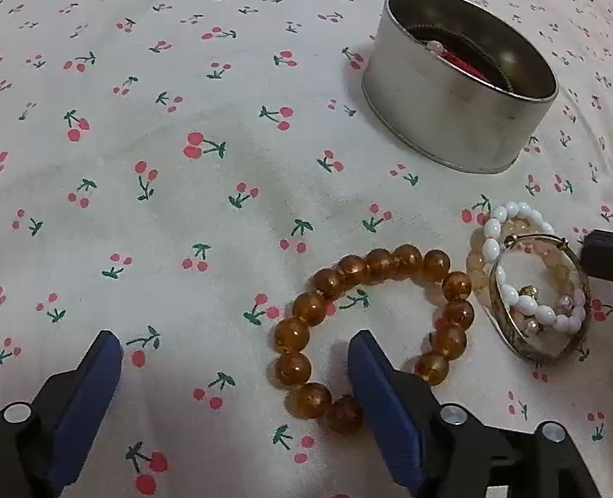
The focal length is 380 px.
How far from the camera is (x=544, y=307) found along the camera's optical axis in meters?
0.137

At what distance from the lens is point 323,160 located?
157 millimetres

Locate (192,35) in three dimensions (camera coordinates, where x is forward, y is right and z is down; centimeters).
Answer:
(18.2, -5.9, -11.9)

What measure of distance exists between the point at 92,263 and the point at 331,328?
0.093 metres

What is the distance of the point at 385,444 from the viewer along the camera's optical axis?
86mm

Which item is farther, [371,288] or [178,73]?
[178,73]

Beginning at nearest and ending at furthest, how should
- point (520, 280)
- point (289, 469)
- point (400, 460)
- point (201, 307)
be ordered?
point (400, 460)
point (289, 469)
point (201, 307)
point (520, 280)

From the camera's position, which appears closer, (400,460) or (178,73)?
(400,460)

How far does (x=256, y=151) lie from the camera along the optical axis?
0.155 metres

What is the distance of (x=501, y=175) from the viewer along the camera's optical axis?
0.175m

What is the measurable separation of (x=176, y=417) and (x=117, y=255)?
6.7 cm

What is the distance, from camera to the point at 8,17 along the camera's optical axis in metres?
0.170

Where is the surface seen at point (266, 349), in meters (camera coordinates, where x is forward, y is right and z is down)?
(0.123, -0.013, 0.033)

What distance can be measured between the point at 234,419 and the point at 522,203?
16.0 cm

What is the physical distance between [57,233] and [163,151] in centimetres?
5.8

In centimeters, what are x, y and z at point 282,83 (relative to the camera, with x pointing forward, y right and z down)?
(17.2, -0.9, -7.9)

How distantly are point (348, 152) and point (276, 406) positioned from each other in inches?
4.17

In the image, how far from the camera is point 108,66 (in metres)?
0.164

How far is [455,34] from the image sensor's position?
0.180 m

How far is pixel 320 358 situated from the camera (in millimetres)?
123

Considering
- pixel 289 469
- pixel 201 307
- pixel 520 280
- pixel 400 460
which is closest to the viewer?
pixel 400 460

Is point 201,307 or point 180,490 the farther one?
point 201,307

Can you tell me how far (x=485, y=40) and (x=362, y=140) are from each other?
11.7 cm
